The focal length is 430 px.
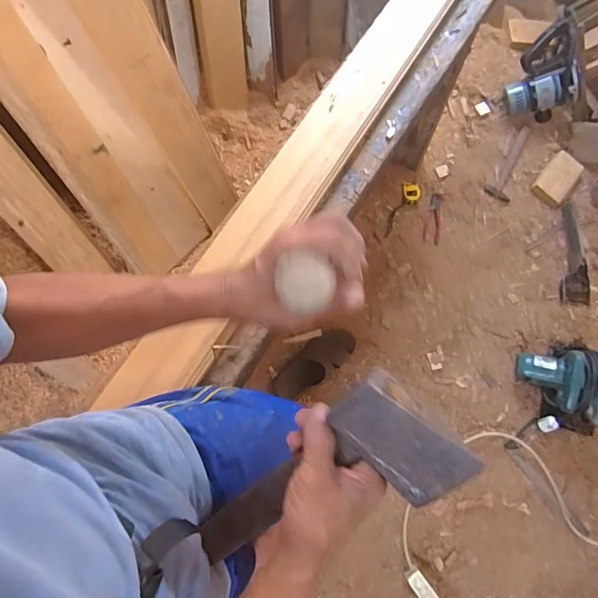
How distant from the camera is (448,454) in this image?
34.2 cm

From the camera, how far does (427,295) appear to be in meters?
1.369

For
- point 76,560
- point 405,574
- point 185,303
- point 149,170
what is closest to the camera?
point 76,560

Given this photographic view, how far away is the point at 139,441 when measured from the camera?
48.0 centimetres

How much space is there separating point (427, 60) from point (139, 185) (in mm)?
639

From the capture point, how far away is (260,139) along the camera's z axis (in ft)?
4.231

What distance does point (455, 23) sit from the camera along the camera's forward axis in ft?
2.969

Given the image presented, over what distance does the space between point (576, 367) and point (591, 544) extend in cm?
45.8

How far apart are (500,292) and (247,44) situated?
105.5 centimetres

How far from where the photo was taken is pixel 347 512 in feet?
1.155

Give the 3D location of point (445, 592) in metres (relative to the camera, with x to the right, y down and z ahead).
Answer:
(0.375, 0.758, 1.150)

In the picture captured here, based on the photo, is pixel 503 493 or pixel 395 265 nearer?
pixel 503 493

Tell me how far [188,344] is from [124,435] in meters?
0.178

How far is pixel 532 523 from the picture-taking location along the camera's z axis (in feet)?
3.907

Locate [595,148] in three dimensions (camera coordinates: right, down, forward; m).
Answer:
(0.980, -0.503, 1.479)

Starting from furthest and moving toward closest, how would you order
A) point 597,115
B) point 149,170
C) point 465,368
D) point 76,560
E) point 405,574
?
point 597,115, point 465,368, point 405,574, point 149,170, point 76,560

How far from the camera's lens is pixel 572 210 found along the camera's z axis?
4.790 feet

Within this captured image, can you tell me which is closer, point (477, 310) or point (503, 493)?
point (503, 493)

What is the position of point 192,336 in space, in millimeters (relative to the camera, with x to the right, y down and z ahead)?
(-160, 55, 630)

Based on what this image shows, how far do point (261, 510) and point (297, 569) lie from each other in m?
0.113

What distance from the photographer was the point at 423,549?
3.807 feet

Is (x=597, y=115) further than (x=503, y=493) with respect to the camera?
Yes

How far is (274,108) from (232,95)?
15.2cm
